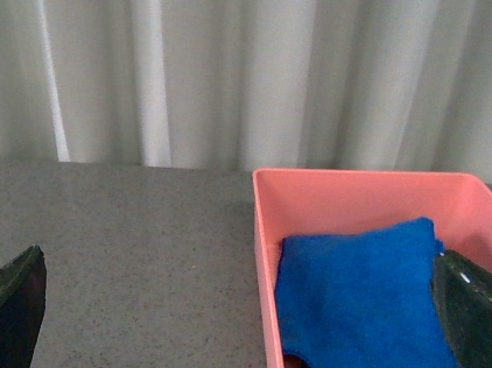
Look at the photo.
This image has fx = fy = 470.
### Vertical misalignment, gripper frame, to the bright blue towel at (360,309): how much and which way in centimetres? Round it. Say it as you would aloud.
down twenty-five centimetres

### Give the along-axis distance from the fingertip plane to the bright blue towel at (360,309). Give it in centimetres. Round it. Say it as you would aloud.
twenty-one centimetres

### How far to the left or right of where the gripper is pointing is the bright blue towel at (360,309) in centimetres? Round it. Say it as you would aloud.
right fourteen centimetres

